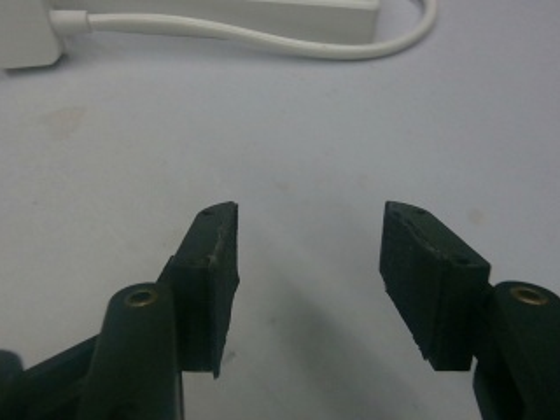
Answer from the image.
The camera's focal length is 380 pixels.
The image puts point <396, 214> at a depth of 4 inches.
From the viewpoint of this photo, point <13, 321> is 5 inches away.
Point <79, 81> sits 8 inches from the camera.
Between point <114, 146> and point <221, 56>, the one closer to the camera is point <114, 146>.
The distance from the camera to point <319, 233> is 6 inches.
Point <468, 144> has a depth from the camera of 7 inches.
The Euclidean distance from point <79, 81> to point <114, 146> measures 2 inches.
